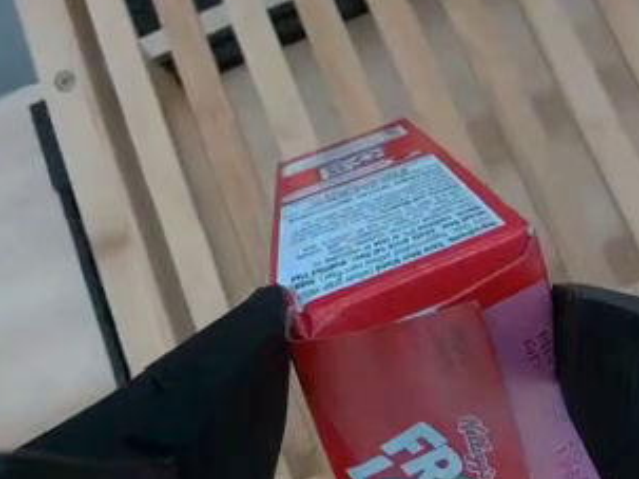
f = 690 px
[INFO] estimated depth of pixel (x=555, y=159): 0.250 meters
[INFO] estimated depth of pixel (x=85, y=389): 0.423 meters
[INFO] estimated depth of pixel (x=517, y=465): 0.103 meters
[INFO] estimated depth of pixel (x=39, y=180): 0.437 meters
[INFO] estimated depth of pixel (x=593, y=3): 0.259 meters
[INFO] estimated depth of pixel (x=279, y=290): 0.105 meters
